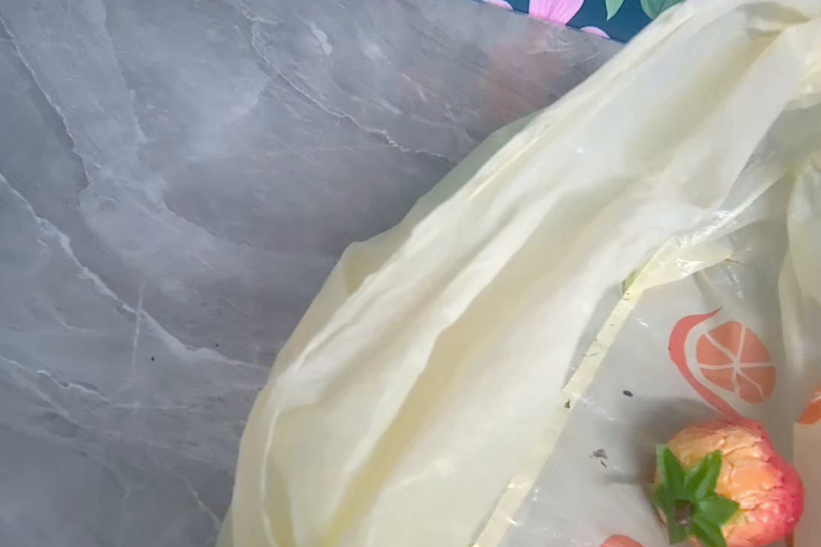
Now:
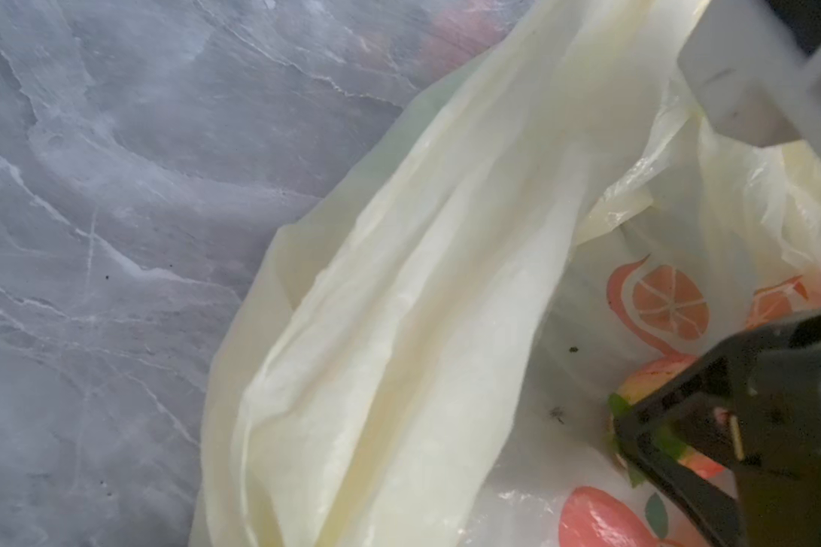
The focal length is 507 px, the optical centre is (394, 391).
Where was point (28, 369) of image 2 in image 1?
[71, 461]
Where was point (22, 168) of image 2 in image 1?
[71, 237]
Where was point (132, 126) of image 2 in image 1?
[183, 188]
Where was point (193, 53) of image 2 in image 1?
[247, 106]
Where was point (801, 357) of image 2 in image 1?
moved
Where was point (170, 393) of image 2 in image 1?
[211, 490]
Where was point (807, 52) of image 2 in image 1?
moved
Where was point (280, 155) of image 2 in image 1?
[331, 219]
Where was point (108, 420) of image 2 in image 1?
[148, 520]
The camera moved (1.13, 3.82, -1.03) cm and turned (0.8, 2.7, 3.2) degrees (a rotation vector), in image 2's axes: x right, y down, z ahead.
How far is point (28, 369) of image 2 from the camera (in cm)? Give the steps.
Same point in image 1: (71, 461)
Lens distortion: small
Corrected for the turn = (71, 461) rotated by (-0.8, -2.7, -3.2) degrees = (40, 490)
Disparity in y = 490 − 369 = 121 px
Pixels from centre = 490 − 391 = 99 px
Depth = (focal length × move down − pixels from centre × move ahead) / disparity = (507 × 3.82 − 99 × (-1.03)) / 121 = (1936.74 − (-101.97)) / 121 = 2038.71 / 121 = 16.8 cm
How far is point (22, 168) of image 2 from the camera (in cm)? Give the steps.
Same point in image 1: (71, 237)
Lens distortion: small, but non-square pixels can throw off triangulation
Depth ≈ 20.9 cm
